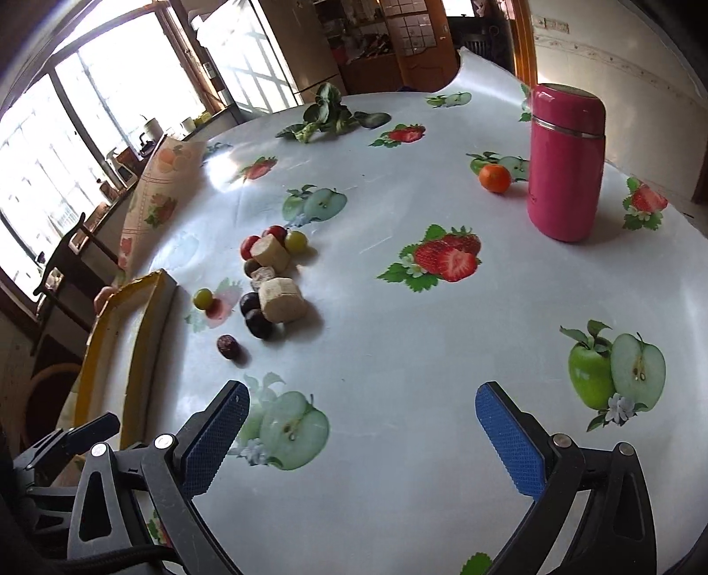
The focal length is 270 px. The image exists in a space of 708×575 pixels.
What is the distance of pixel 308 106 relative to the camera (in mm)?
465

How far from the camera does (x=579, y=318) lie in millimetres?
152

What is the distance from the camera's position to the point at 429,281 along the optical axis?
0.707ft

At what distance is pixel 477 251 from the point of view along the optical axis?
8.54 inches

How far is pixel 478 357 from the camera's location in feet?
0.55

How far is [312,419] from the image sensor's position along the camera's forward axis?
0.584 ft

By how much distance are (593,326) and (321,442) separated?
8.31 inches

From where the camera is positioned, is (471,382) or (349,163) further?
(349,163)

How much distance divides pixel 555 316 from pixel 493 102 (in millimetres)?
420

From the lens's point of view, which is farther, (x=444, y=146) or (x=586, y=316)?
(x=444, y=146)

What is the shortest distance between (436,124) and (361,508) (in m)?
0.49

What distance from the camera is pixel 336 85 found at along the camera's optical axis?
1.40 meters

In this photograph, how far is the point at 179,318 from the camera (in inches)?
11.97

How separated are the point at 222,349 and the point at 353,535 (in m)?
0.19

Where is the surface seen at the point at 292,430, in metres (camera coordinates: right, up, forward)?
(-0.050, -0.091, 0.176)

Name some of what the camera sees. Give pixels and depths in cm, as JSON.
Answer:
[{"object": "upright pink flask", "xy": [564, 164], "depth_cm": 14.1}]

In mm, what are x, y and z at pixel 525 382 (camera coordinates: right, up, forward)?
(103, -50, 145)

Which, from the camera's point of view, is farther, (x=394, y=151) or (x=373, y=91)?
(x=373, y=91)
